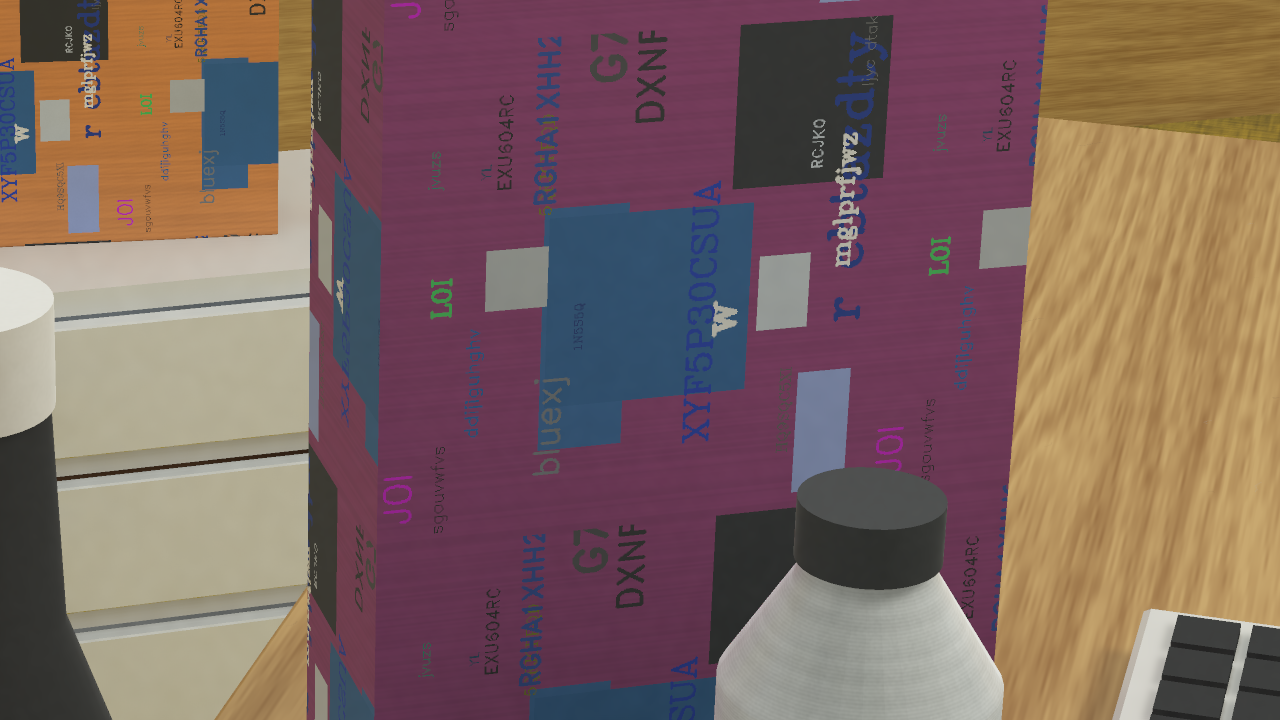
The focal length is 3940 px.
the surface at (801, 339) to the surface at (673, 31) straight line ... 80 millimetres.
the surface at (543, 536) depth value ... 862 millimetres.
how much farther the surface at (300, 516) is than the surface at (398, 573) ... 1304 millimetres.
the surface at (681, 624) to the surface at (543, 536) straight line ... 42 millimetres.
